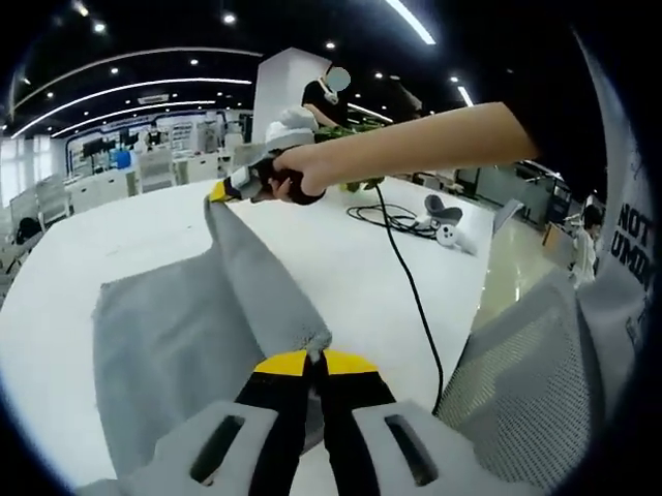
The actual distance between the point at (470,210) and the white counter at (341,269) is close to 48 inches.
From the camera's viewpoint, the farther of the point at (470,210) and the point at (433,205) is the point at (470,210).
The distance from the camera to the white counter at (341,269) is 16 inches.
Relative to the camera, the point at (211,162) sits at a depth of 91 inches.
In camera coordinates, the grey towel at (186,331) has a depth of 9 inches.
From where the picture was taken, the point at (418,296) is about 14 inches away.
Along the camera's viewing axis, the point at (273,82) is 114 inches out.
